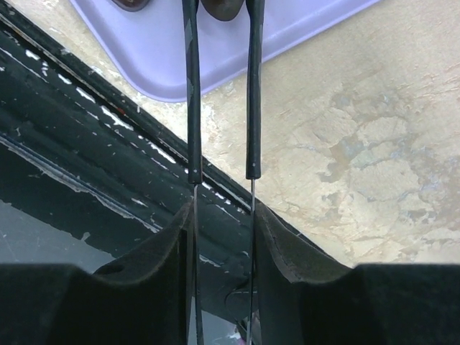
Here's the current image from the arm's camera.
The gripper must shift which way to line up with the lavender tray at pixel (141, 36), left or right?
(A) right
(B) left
(B) left
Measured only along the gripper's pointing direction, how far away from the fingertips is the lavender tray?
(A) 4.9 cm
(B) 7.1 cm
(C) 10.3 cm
(C) 10.3 cm
